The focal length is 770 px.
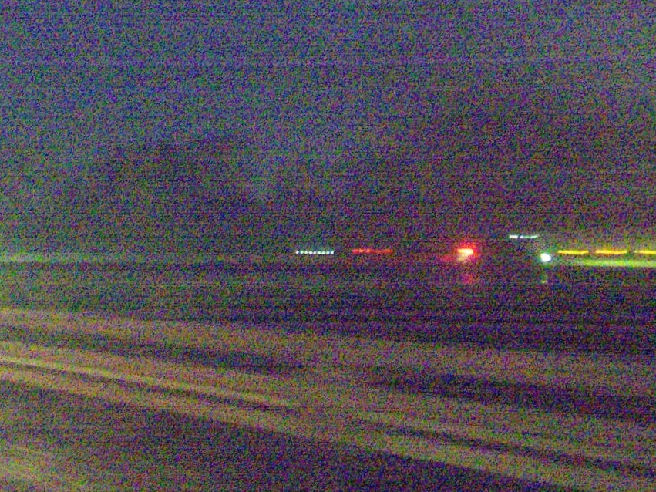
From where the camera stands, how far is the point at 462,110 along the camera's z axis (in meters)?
7.87

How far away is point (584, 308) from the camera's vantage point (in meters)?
7.78

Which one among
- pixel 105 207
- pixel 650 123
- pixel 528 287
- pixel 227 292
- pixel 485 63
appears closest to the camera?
pixel 650 123

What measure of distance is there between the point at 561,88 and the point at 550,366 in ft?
9.13

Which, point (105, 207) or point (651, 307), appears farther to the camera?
point (105, 207)

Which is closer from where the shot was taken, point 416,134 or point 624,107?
point 624,107

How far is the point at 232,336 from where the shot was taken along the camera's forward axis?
12.8 metres

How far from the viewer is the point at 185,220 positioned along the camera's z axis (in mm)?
76631

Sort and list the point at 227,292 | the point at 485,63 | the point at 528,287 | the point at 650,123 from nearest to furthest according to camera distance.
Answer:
1. the point at 650,123
2. the point at 485,63
3. the point at 528,287
4. the point at 227,292

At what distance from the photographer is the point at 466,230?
8.97 m

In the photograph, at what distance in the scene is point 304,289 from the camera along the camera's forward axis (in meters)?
25.5

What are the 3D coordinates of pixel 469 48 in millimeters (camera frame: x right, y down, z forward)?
(1327, -1854, 7720)

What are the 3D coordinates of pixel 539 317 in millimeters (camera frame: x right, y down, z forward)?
(1985, 663, 7827)

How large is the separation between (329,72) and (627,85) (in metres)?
3.05

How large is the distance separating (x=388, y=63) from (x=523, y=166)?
1817 millimetres

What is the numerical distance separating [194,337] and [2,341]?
3.08 m

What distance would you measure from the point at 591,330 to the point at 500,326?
1.00 m

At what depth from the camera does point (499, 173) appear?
29.8 feet

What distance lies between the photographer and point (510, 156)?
7531mm

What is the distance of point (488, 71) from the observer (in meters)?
7.16

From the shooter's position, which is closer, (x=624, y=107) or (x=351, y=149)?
(x=624, y=107)

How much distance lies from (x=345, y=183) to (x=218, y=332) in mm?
4771

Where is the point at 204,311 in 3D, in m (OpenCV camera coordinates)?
(-2.66, 1.36, 16.32)
